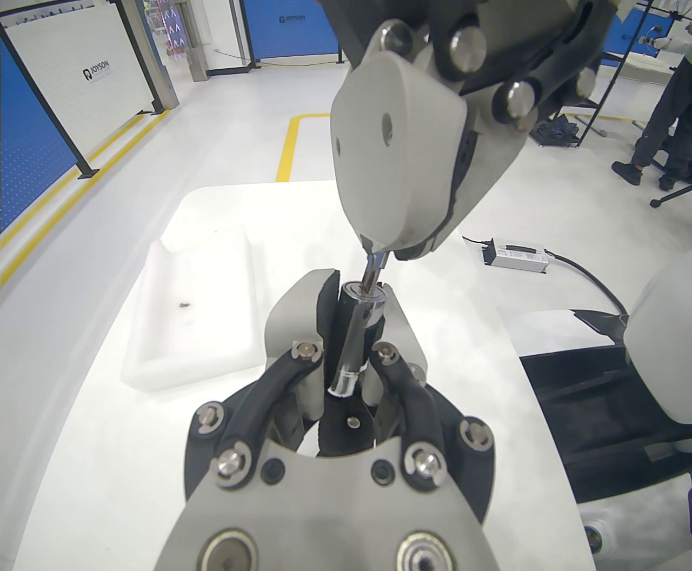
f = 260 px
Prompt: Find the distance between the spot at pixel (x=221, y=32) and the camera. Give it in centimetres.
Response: Its depth is about 359.6 cm.

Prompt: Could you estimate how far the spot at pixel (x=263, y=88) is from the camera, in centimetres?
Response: Maybe 336.0 cm.

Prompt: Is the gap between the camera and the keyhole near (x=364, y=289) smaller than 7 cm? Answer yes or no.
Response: no

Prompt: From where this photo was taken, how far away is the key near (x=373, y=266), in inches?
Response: Around 4.0 in.

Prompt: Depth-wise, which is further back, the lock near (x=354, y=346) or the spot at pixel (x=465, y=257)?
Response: That would be the spot at pixel (x=465, y=257).

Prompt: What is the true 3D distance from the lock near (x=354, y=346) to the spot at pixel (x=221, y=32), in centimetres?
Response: 548.6 cm

